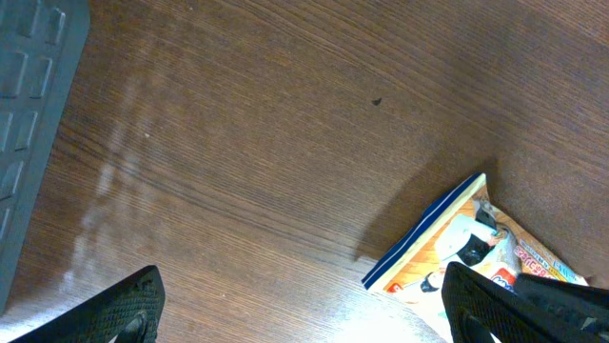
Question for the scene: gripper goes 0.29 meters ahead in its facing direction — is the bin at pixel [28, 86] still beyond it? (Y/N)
N

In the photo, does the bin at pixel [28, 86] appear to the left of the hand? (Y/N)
Y

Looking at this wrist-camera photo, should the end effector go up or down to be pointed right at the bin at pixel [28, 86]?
up

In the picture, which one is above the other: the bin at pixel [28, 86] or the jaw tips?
the bin at pixel [28, 86]

